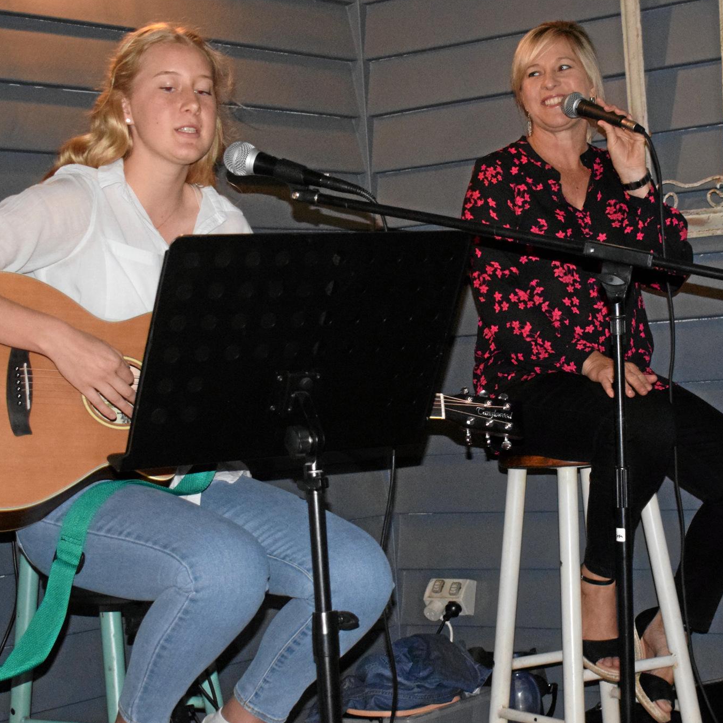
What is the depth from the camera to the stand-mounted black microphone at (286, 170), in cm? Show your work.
Edges: (223, 163), (365, 188)
Physical size across the view ≈ 19.5 cm
Size in the image = √((365 − 223)² + (188 − 163)²) = 144 px
Focal length ≈ 1220 px
Distance = focal length × physical size ÷ size in the image = 1220 × 19.5 ÷ 144 = 165.2 cm
